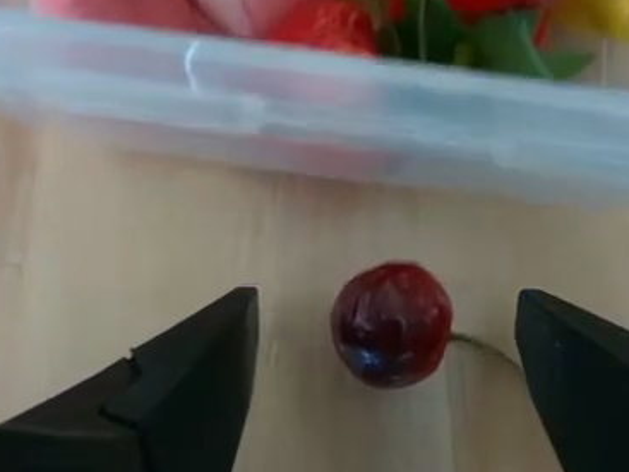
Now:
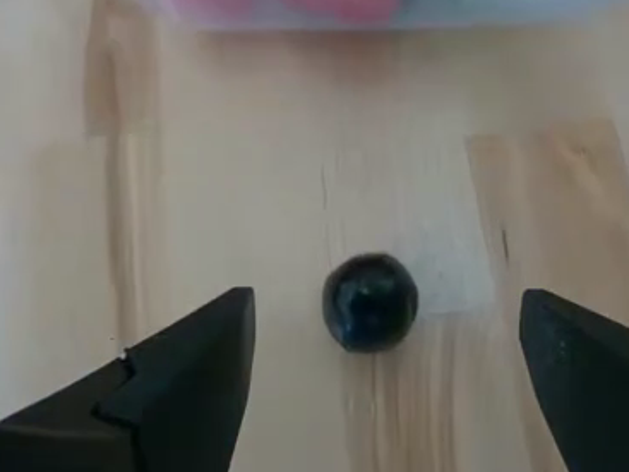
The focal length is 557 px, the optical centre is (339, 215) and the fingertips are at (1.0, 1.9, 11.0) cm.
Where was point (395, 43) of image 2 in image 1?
[373, 194]
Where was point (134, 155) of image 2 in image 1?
out of view
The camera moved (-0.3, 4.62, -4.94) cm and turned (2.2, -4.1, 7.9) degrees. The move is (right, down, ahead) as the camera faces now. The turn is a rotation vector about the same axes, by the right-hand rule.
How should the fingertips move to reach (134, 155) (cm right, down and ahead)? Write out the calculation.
Match in image 1: out of view, so can't triangulate
Depth by eye: about 16.5 cm
Right of the camera = (x - centre x) * depth / focal length = (134 - 339) * 16.5 / 557 = -6.1 cm
Down from the camera = (y - centre y) * depth / focal length = (155 - 215) * 16.5 / 557 = -1.8 cm
From the fingertips = (right, down, depth) - fingertips = (-6.1, -1.8, 16.5) - (1.0, 1.9, 11.0) = (-7.1, -3.7, 5.5) cm
Between the fingers? no
